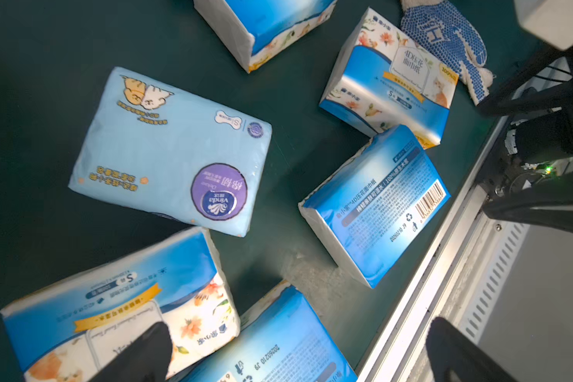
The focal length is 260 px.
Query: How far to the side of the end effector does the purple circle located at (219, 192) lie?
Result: left 66 millimetres
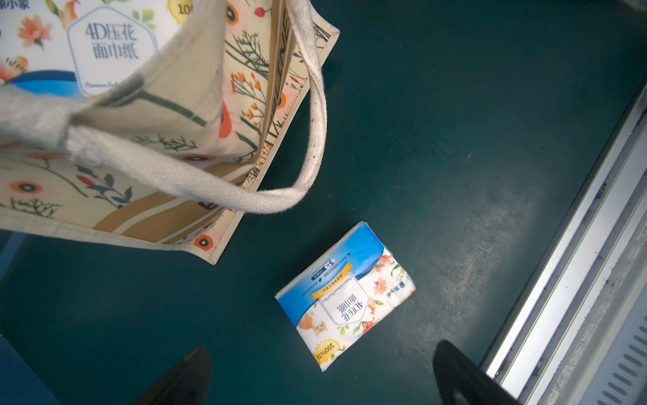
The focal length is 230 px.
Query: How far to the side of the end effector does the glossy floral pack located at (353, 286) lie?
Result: right 35 millimetres
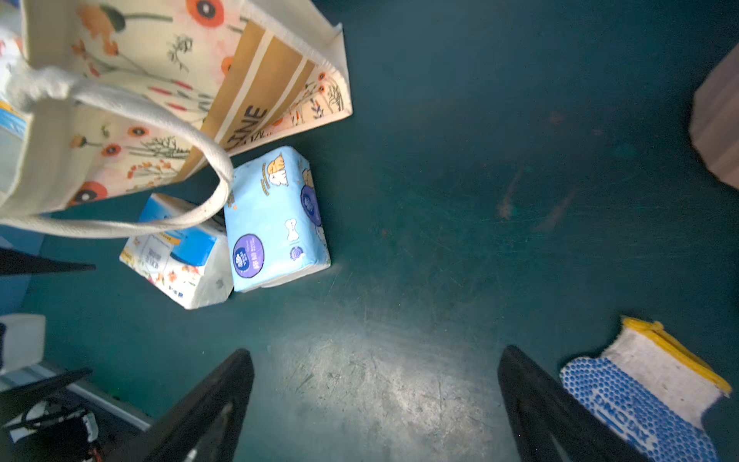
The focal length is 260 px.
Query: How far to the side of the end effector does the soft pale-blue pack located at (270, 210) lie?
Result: left 114 millimetres
